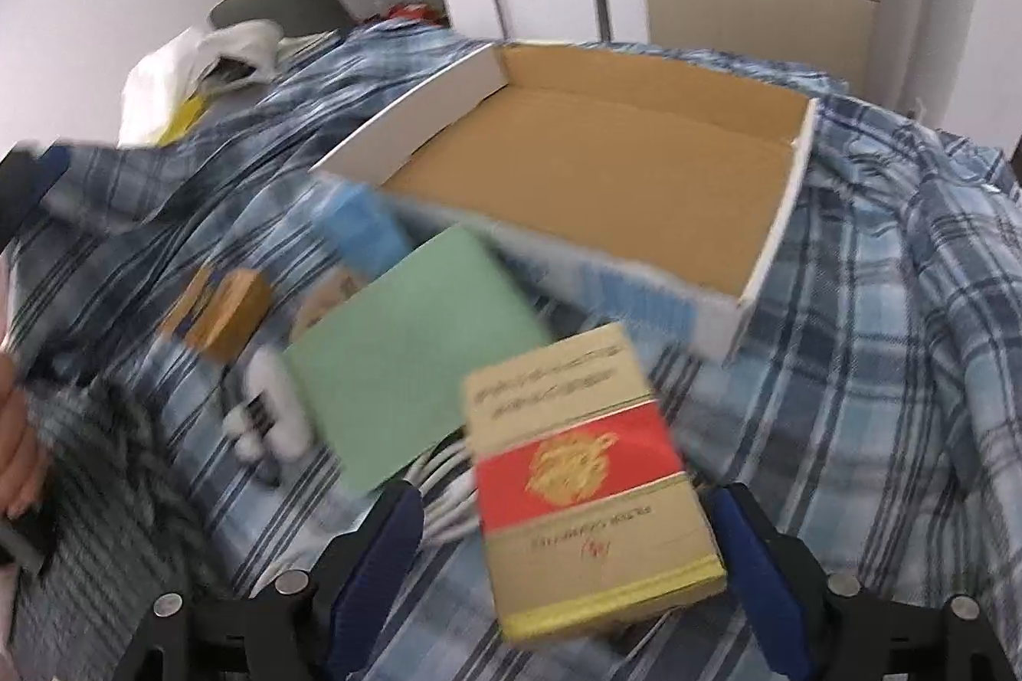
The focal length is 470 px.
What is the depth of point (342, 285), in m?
0.209
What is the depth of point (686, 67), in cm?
24.7
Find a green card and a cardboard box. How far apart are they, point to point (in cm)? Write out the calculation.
Green card: at (378, 372), depth ≈ 16.9 cm
Cardboard box: at (595, 524), depth ≈ 10.4 cm
Difference in the image plane ≈ 8.4 cm
Depth difference = 16.9 - 10.4 = 6.5 cm
Straight-line distance = √(difference in the image plane² + depth difference²) = √(8.4² + 6.5²) = 10.6 cm
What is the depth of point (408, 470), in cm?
16.5
